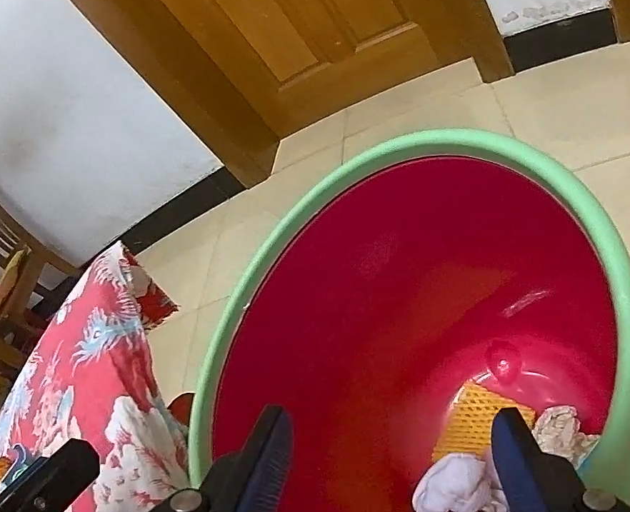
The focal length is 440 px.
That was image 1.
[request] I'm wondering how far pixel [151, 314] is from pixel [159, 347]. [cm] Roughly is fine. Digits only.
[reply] 96
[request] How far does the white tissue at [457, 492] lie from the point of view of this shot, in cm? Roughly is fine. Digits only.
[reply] 28
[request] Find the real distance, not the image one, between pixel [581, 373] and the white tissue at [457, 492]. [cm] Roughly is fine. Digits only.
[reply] 15
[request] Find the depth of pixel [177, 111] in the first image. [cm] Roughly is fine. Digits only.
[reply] 134
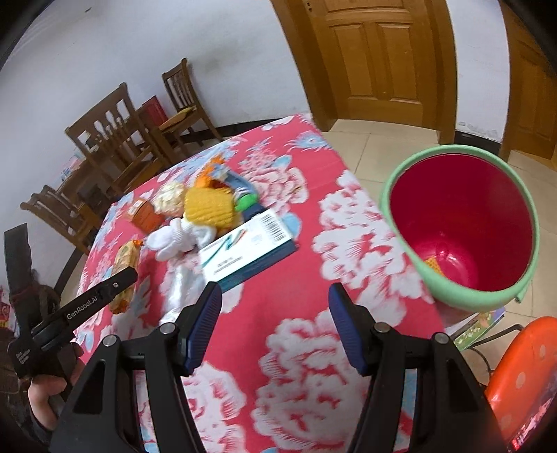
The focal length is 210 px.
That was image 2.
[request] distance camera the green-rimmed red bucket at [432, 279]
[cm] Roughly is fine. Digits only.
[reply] 15
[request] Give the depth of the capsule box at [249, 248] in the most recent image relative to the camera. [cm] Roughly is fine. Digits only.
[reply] 19
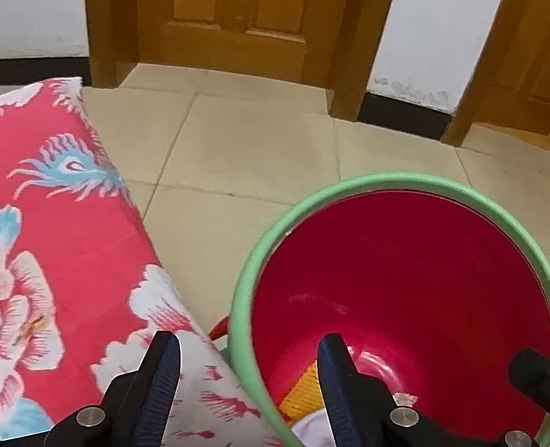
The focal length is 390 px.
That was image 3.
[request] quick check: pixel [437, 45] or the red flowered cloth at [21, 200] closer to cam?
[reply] red flowered cloth at [21, 200]
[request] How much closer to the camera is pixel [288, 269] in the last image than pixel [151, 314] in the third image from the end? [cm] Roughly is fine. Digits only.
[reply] 20
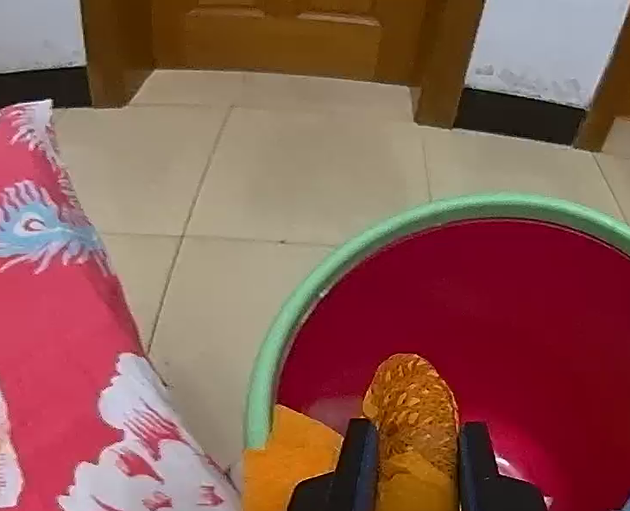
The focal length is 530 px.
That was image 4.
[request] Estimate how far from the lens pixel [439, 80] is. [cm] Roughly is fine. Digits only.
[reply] 125
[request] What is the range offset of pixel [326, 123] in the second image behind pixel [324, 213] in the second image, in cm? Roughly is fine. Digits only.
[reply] 114
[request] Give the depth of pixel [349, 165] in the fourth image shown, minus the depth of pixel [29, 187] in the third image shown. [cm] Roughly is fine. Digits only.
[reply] 99
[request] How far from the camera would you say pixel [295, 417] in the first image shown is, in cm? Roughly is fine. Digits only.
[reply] 30
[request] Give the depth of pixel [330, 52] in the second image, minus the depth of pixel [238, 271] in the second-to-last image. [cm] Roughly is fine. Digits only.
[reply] 16
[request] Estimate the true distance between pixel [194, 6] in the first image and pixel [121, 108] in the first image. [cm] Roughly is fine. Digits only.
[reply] 41
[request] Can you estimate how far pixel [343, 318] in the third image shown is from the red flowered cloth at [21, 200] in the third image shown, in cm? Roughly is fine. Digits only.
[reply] 34
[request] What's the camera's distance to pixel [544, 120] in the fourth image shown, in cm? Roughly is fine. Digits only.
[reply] 130
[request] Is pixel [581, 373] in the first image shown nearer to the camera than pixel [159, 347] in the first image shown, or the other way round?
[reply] pixel [581, 373] in the first image shown
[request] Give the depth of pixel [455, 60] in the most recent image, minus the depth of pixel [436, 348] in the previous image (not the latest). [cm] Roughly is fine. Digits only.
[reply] 82
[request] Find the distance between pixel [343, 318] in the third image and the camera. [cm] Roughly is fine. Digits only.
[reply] 42
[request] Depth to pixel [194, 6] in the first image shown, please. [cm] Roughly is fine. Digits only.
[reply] 127
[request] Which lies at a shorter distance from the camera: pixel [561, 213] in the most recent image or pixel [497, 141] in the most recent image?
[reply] pixel [561, 213] in the most recent image
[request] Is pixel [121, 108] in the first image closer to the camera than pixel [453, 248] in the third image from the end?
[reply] No
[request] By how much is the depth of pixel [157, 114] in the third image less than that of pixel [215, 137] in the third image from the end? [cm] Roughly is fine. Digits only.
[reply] 77
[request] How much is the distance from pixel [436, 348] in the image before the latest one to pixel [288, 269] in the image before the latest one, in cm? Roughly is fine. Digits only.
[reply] 21
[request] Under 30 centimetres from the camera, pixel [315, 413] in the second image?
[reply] Yes
